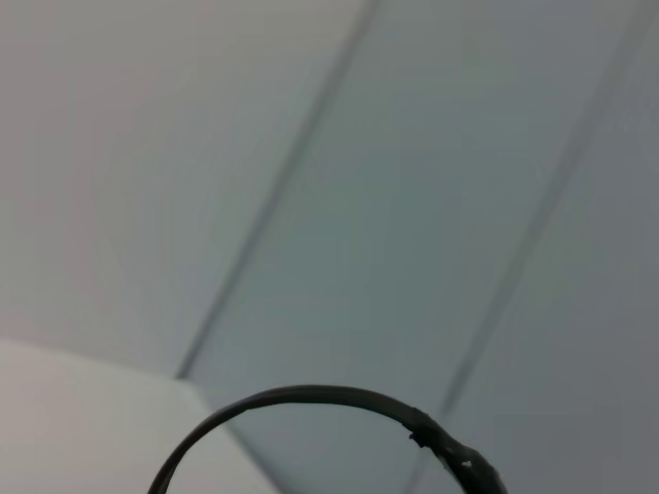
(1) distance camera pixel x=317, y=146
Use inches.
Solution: 31
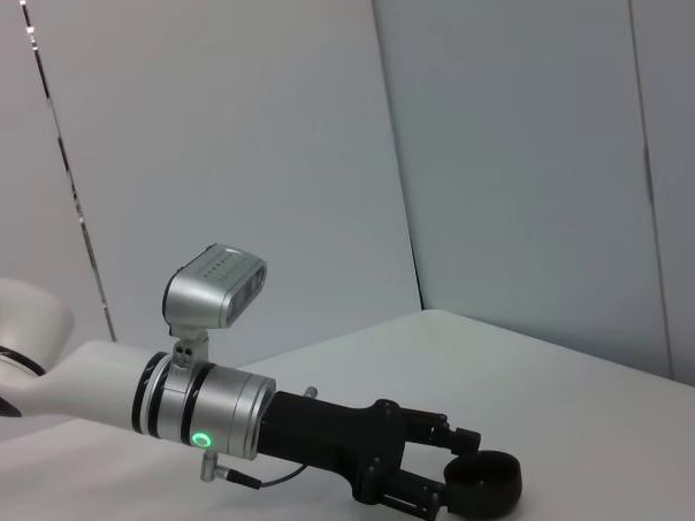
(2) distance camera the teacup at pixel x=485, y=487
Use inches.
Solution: 18
